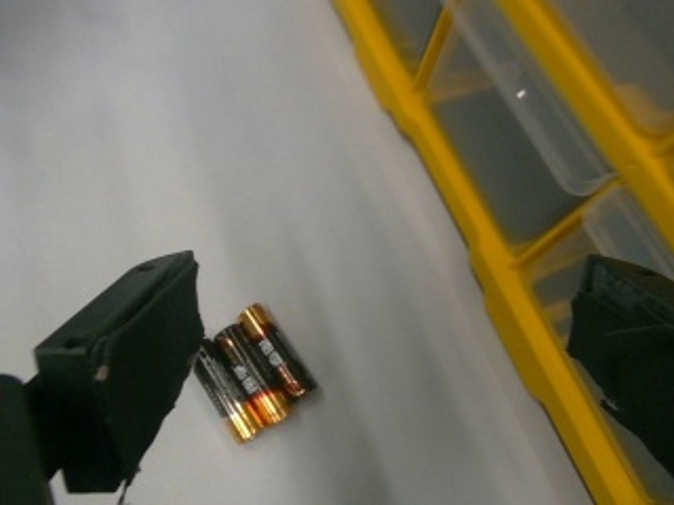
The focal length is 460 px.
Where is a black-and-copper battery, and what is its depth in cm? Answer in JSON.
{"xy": [260, 327], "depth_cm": 21.5}
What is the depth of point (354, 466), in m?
0.208
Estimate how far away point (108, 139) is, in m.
0.262
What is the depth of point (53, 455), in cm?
6.6
